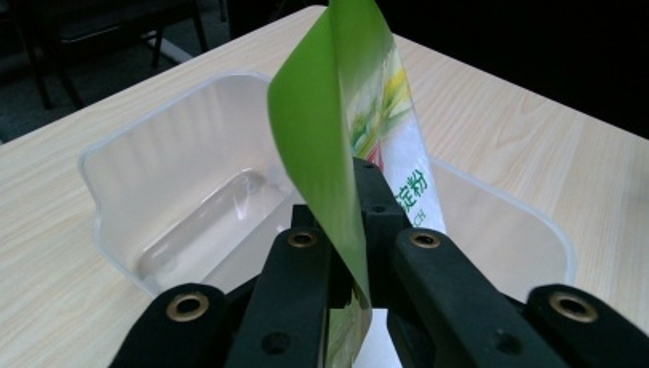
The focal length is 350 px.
From this vantage point, how far off is the tub @ (165, 172) (millimetres)? Just the number.
Answer: 231
From this vantage point, how far off is the surface at (526, 208) (millimetres)? Just the number.
Answer: 189
From this vantage point, how far off is the surface at (202, 224) (millimetres)? Just the number.
Answer: 260
From this vantage point, how far off is the surface at (494, 266) (millimetres)? Just the number.
Answer: 220
From this vantage point, how far off is the surface at (99, 317) (millimetres)? Just the number.
Answer: 210
From this vantage point, how far off is the surface at (165, 196) (millimetres)? Just the number.
Answer: 241
Work out how far the surface at (37, 68) is from the camera's viewpoint. (Unit: millimetres) Just the number.
Answer: 1115
Range to the surface at (213, 53) (millimetres)? Just the number.
Answer: 423
